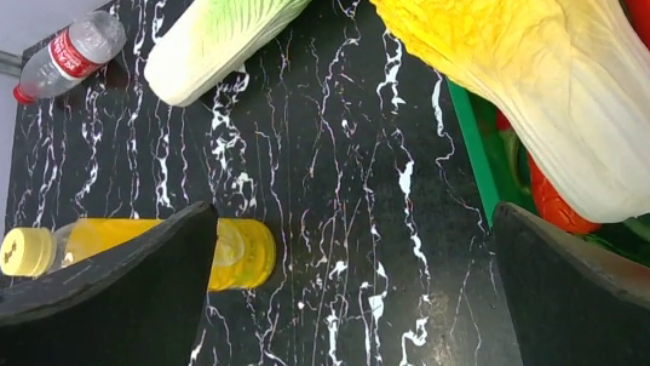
- Please report the left/right offset of the tall yellow plastic juice bottle from the gripper.
- left 20.3 centimeters
- Estimate the camera's range to the tall yellow plastic juice bottle.
- 29.2 centimeters
